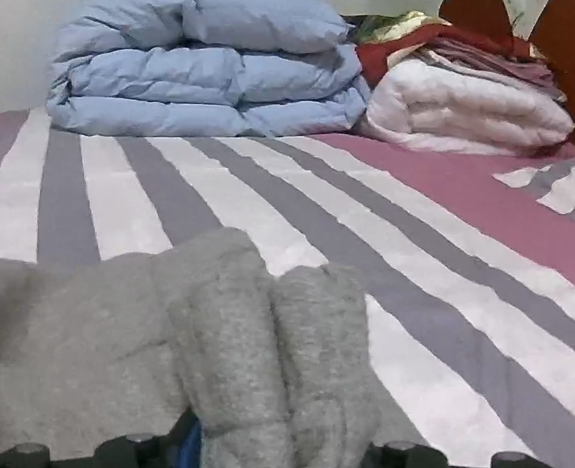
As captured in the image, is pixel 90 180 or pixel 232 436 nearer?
pixel 232 436

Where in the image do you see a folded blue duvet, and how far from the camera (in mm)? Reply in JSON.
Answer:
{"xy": [207, 58], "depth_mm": 770}

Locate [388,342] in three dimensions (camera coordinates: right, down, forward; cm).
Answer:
(5.5, 5.8, 26.7)

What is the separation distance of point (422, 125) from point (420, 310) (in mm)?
666

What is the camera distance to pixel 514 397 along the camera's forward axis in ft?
0.757

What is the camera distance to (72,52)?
26.93 inches

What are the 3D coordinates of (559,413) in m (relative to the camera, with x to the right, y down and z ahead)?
(0.140, 0.087, 0.220)

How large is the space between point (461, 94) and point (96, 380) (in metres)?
0.880

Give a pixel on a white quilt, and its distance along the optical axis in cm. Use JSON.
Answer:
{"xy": [471, 106], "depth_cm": 90.9}

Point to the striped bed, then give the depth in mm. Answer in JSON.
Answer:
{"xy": [424, 248], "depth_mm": 415}

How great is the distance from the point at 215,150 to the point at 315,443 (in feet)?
1.915

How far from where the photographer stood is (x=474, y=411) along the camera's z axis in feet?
0.716

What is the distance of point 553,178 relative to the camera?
70.9cm

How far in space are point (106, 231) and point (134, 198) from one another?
79 millimetres

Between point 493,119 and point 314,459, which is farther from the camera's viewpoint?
point 493,119

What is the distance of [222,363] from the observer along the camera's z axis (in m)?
0.130

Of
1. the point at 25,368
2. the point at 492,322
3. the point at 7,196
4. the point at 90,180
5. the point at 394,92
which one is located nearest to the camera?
the point at 25,368

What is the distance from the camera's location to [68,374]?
0.162 meters

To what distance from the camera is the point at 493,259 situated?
41.5cm

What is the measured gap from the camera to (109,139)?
2.239 feet
